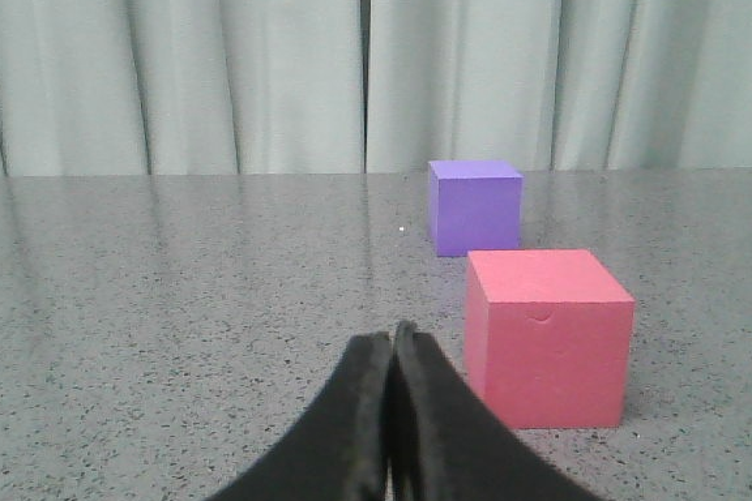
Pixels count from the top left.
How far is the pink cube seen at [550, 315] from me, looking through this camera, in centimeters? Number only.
26
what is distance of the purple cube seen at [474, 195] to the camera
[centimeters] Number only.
46
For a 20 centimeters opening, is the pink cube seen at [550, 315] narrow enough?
yes
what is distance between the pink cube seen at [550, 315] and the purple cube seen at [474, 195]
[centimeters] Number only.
21
